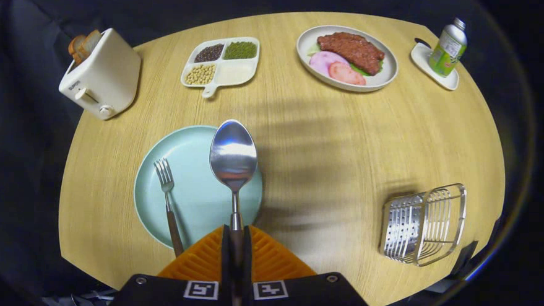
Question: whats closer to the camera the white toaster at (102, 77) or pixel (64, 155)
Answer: white toaster at (102, 77)

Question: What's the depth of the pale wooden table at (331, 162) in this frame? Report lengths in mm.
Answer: 295

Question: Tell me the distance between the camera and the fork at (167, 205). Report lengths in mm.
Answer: 274

